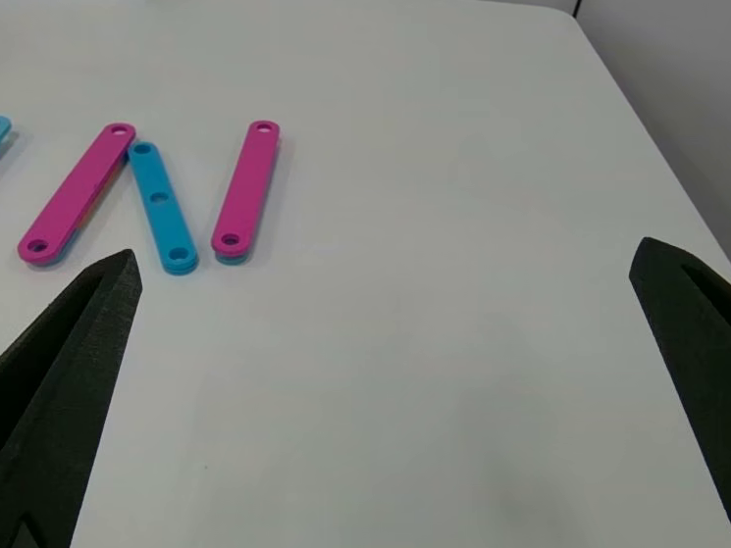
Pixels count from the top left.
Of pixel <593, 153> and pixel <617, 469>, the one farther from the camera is pixel <593, 153>.
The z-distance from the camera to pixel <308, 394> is 10.4 inches.
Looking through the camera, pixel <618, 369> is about 11.7 inches away.
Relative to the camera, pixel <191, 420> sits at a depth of 9.8 inches.
